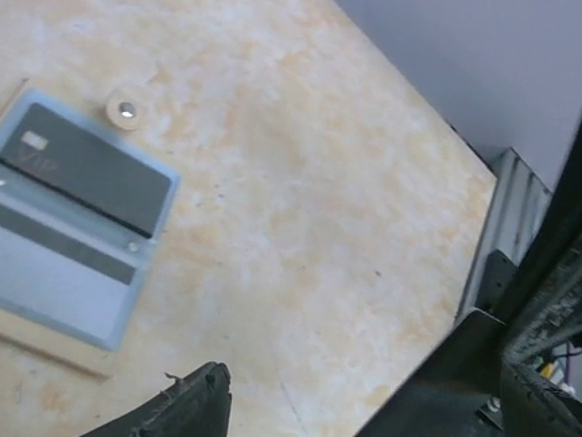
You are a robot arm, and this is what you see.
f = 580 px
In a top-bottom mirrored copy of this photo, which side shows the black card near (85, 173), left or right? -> left
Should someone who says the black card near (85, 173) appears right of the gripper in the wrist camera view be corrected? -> yes
